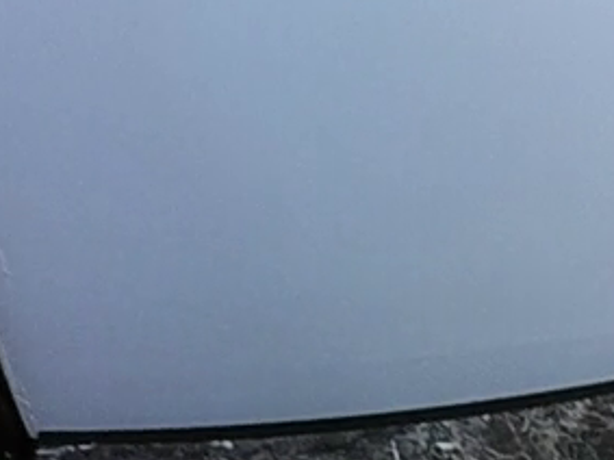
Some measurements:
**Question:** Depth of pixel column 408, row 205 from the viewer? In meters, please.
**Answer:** Roughly 0.51 m.

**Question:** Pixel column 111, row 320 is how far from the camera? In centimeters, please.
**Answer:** Somewhere near 55 cm.

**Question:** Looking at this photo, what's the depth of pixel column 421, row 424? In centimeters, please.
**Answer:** That's 55 cm.

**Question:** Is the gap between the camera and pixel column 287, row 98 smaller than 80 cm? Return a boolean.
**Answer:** true

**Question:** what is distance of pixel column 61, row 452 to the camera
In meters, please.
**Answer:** I'd say 0.56 m.

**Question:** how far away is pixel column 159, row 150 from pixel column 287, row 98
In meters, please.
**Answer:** Approximately 0.09 m.

